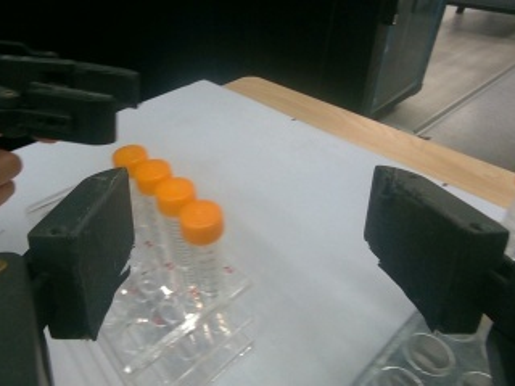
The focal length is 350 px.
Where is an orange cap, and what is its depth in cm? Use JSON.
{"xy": [200, 213], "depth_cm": 16.3}
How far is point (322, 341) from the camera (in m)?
0.237
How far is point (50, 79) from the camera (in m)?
0.212
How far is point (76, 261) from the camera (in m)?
0.069
